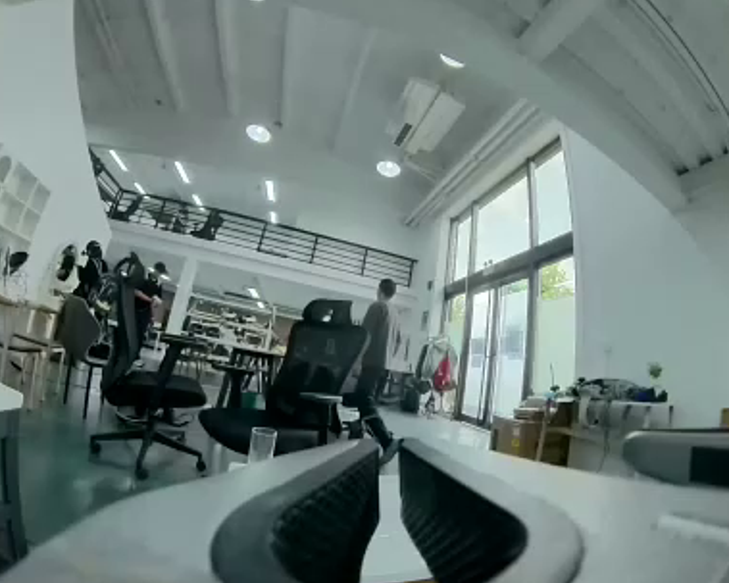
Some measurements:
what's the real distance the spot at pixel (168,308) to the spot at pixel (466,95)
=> Looks like 7.361 m.
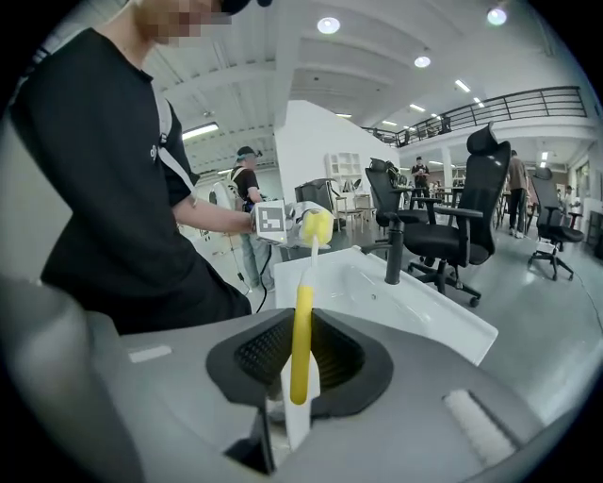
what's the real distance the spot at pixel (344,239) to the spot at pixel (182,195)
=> Looks like 2.240 m.
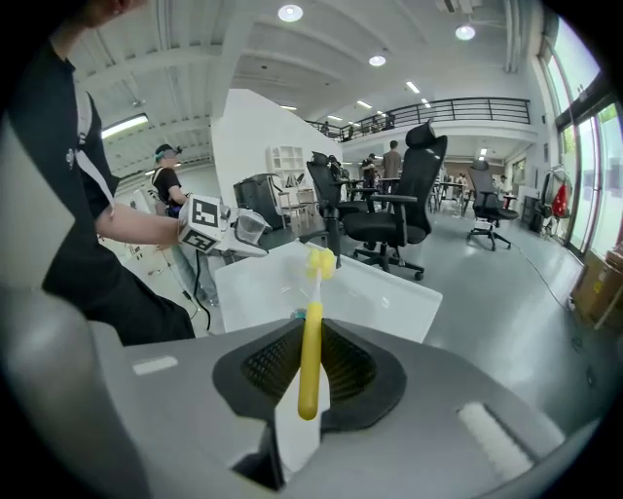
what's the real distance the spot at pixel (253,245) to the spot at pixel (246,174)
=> Looks like 3.488 m.
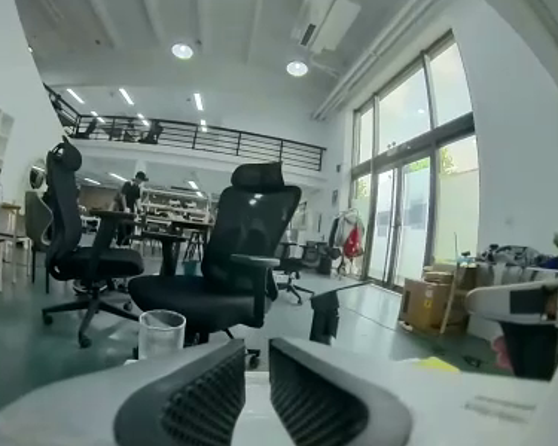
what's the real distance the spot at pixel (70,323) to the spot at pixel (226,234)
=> Looks like 1.151 m.
